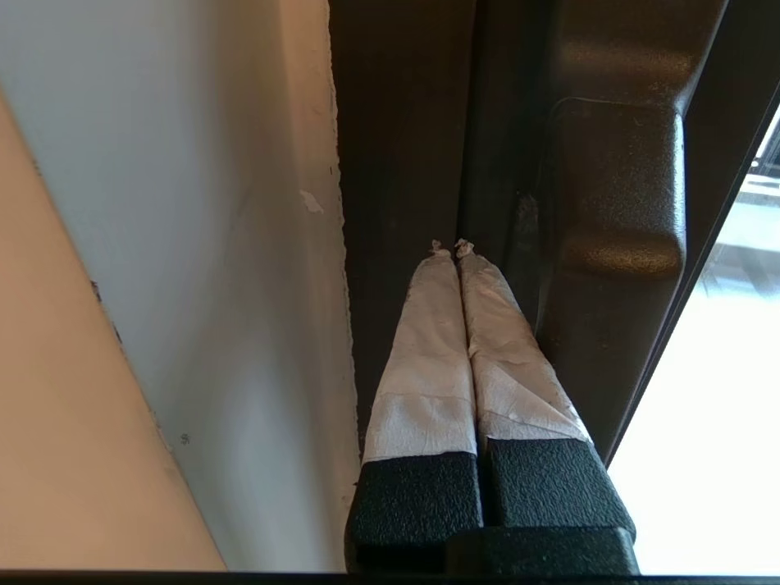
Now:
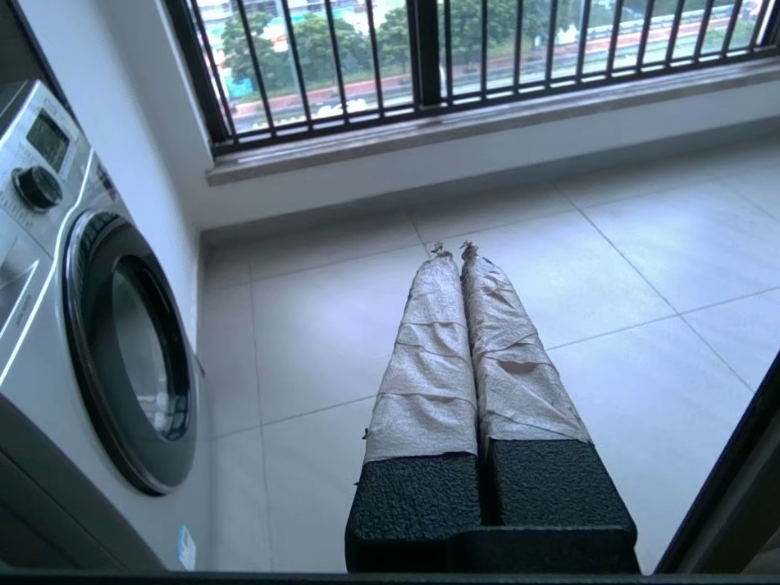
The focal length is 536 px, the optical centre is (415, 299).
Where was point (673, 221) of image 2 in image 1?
out of view
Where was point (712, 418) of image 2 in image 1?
out of view
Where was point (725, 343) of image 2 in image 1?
out of view
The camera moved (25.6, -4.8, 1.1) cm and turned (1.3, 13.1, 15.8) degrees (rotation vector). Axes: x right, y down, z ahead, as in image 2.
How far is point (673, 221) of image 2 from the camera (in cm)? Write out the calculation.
Match in image 1: out of view, so can't triangulate
Depth ≈ 187.6 cm
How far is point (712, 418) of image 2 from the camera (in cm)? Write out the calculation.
Match in image 1: out of view, so can't triangulate
Depth ≈ 133.3 cm
